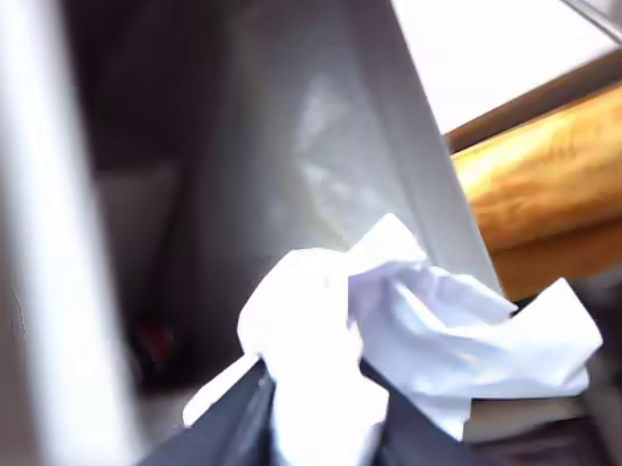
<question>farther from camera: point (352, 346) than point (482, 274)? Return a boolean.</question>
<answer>false</answer>
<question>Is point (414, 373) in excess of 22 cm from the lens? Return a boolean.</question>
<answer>false</answer>
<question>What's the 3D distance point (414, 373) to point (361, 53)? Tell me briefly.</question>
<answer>The segment joining point (414, 373) and point (361, 53) has a length of 27.8 cm.</answer>
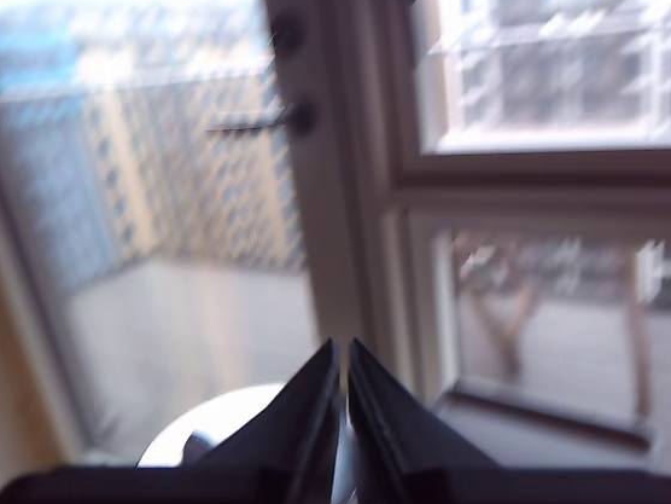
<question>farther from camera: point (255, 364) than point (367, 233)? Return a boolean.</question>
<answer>true</answer>
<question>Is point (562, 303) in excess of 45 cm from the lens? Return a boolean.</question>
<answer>true</answer>
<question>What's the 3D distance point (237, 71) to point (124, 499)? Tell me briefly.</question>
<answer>The segment joining point (237, 71) and point (124, 499) has a length of 94.2 cm.</answer>
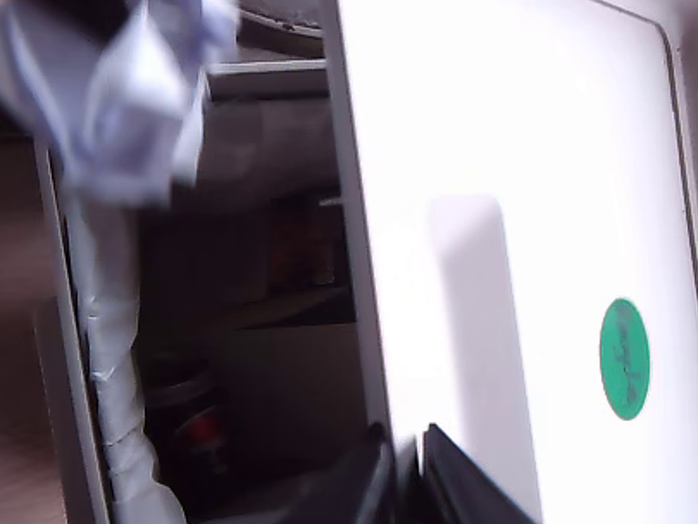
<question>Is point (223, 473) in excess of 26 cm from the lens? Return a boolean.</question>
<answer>true</answer>
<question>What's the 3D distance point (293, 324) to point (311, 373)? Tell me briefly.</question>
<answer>The segment joining point (293, 324) and point (311, 373) has a length of 3.5 cm.</answer>
